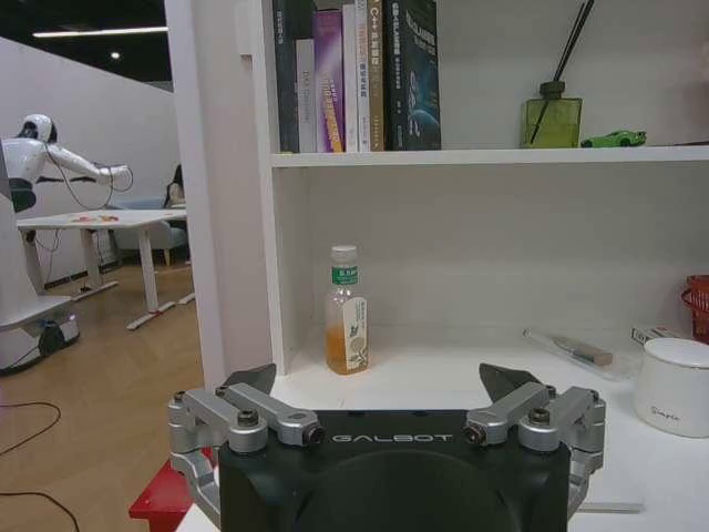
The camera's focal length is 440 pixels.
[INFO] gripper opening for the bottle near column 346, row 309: 6 cm
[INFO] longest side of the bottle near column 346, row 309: 21 cm
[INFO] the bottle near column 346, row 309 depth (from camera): 67 cm
